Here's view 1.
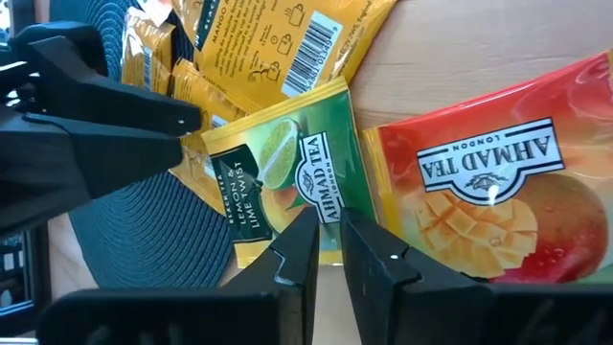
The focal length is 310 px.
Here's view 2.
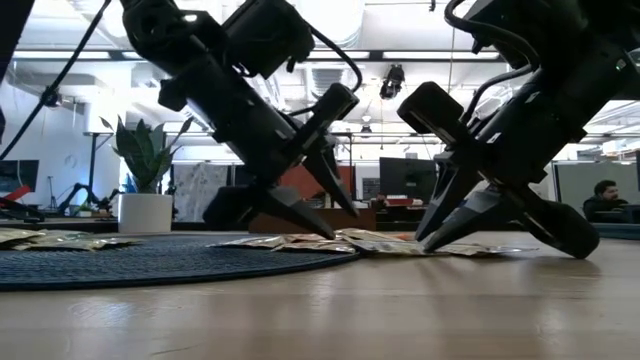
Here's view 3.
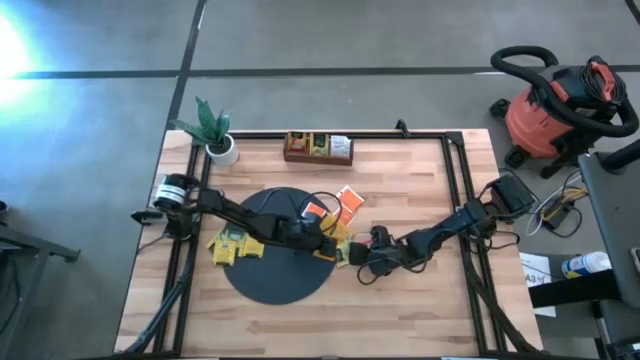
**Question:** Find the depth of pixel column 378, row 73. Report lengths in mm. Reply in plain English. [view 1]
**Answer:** The estimated depth of pixel column 378, row 73 from the camera is 101 millimetres.

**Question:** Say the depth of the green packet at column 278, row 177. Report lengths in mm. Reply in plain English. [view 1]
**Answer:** In camera coordinates, the green packet at column 278, row 177 has a depth of 122 millimetres.

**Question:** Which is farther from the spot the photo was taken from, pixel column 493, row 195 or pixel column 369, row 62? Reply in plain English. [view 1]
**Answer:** Measured from the camera, the farther of pixel column 493, row 195 and pixel column 369, row 62 is pixel column 369, row 62.

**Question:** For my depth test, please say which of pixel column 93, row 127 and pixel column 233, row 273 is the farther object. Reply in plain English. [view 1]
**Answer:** Out of pixel column 93, row 127 and pixel column 233, row 273, the one further from the camera is pixel column 233, row 273.

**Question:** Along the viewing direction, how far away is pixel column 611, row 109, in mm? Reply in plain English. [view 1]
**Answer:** The camera depth at pixel column 611, row 109 is 67 millimetres.

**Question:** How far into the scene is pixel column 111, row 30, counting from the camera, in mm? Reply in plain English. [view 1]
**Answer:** The photo places pixel column 111, row 30 at a depth of 235 millimetres.

